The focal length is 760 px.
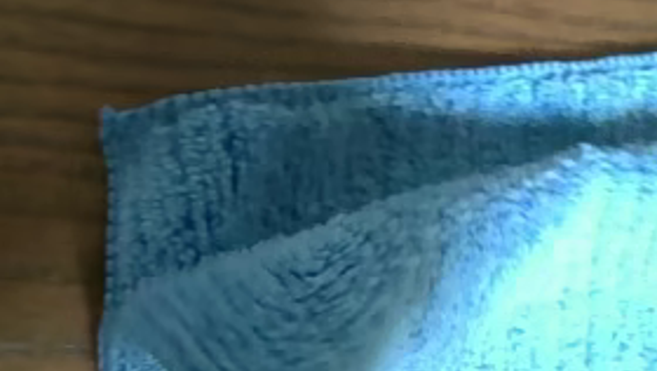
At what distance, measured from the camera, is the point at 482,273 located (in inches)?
5.40

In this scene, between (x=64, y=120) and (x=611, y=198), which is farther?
(x=611, y=198)

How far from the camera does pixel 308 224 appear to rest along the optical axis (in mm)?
141

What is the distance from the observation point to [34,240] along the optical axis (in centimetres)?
12.7

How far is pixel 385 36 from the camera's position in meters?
0.159

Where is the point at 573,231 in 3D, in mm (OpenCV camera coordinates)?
(48, 9, 151)

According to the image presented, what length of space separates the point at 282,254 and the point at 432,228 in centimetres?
2.8

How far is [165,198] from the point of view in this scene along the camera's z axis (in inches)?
5.03

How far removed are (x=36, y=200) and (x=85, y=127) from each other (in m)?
0.015

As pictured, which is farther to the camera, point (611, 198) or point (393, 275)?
point (611, 198)

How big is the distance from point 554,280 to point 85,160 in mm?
93

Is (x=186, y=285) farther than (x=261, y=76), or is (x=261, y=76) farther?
(x=261, y=76)

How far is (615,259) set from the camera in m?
0.160

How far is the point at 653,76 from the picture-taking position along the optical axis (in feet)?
0.606

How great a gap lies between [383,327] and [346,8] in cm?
6.7

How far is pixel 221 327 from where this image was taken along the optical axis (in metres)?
0.112

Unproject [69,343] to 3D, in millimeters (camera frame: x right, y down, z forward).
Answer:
(-45, 27, 128)

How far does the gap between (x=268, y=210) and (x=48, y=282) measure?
0.131 ft

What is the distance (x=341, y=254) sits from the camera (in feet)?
0.391

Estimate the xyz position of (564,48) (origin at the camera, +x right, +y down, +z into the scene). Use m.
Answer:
(0.054, -0.031, 0.181)
